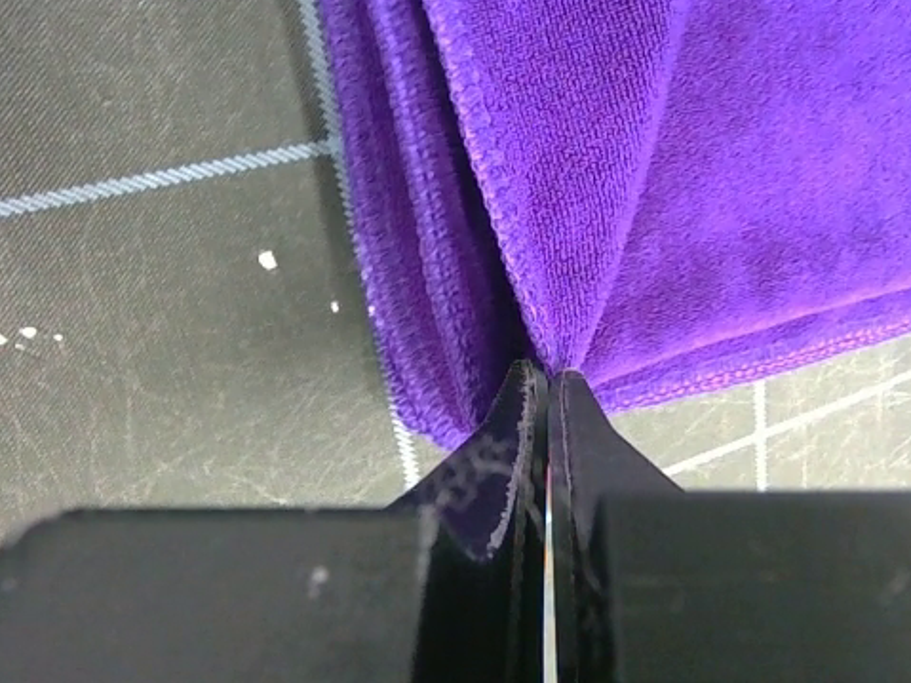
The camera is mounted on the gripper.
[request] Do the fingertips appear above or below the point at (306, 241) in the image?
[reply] The fingertips appear below the point at (306, 241) in the image.
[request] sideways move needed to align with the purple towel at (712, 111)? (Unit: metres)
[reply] Around 0.039 metres to the right.
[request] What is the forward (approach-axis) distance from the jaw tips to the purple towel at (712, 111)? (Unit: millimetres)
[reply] Close to 64 millimetres.
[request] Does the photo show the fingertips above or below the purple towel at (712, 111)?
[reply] In the photo, the fingertips are below the purple towel at (712, 111).
